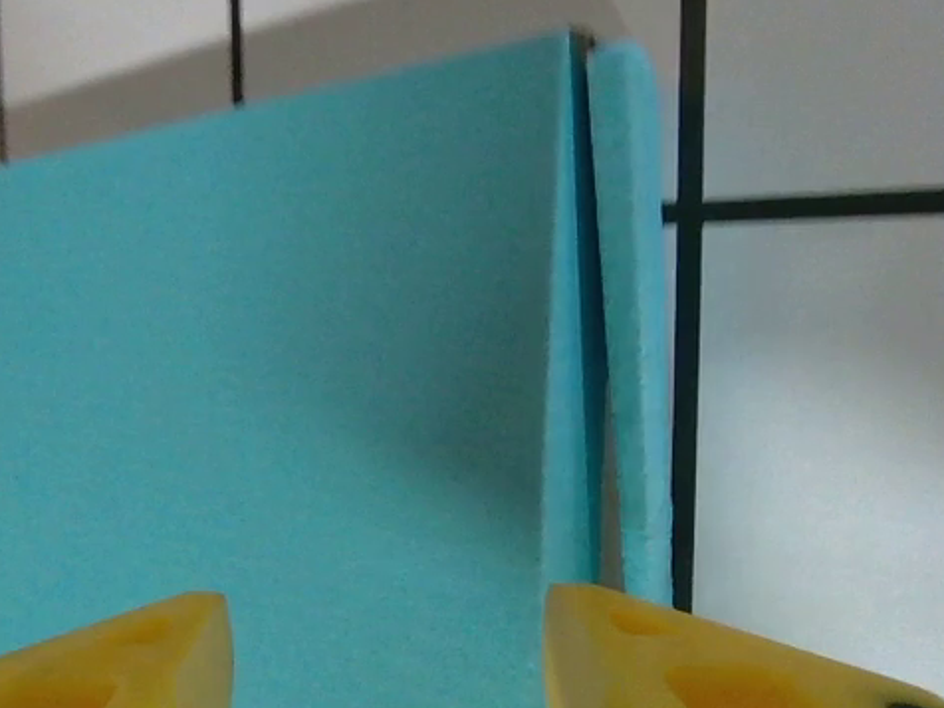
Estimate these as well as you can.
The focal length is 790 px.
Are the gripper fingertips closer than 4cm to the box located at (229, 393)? no
